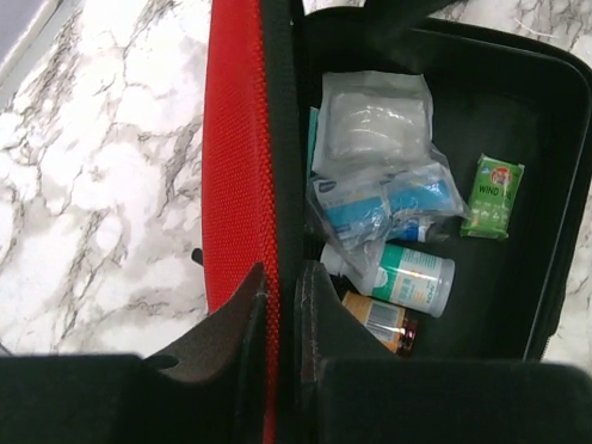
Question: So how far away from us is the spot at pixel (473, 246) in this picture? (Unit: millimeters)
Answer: Somewhere near 370 millimeters.

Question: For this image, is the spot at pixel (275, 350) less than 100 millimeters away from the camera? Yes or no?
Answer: no

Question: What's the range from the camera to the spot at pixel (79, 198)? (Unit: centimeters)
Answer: 46.7 centimeters or so.

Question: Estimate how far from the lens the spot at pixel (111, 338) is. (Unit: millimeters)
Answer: About 446 millimeters.

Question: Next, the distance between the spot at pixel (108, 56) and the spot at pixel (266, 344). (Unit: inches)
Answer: Around 17.5 inches.

